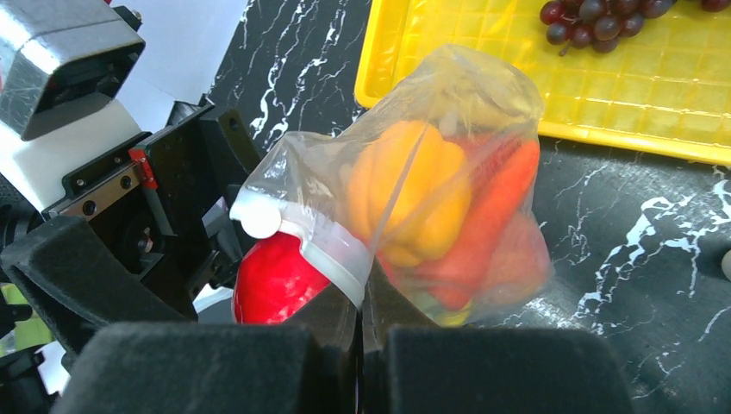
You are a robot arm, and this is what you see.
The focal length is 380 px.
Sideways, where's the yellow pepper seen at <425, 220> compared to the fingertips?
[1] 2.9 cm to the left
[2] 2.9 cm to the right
2
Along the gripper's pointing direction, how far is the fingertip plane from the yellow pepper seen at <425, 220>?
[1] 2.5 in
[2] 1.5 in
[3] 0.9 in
3
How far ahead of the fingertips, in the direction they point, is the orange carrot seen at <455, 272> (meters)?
0.010 m
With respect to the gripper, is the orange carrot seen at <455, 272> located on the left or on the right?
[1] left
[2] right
2
